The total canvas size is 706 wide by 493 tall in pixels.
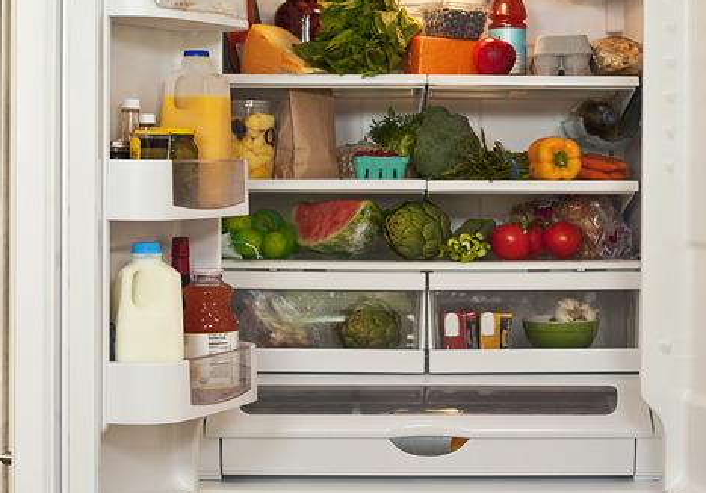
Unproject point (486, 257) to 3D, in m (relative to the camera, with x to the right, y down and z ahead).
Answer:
(0.27, 0.02, 2.39)

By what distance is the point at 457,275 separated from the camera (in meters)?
2.22

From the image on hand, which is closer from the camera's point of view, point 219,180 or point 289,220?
point 219,180

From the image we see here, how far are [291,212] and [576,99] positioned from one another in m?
0.65

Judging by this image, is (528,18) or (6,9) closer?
(6,9)

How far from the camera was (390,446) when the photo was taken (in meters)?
2.20

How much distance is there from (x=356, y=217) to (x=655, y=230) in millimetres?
587

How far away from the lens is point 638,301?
225 cm

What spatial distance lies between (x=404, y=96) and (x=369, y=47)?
205mm

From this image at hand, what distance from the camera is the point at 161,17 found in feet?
5.79

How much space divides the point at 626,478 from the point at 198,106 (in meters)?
1.07

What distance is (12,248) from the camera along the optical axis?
1.85m

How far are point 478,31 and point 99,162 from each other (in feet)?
3.01

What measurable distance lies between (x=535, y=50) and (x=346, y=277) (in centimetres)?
62

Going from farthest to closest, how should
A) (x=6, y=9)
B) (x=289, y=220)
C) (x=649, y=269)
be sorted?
(x=289, y=220), (x=649, y=269), (x=6, y=9)

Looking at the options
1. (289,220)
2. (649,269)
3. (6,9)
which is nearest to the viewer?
(6,9)

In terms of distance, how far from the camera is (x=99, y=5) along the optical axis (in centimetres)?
171

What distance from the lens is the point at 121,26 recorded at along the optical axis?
1.90 m

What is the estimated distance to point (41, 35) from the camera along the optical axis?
169 cm

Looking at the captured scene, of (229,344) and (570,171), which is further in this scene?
(570,171)

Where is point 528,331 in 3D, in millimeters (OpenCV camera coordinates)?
(346, 168, 2286)

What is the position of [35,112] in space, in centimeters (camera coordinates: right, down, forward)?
(-47, -20, 170)

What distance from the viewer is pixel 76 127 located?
171 centimetres
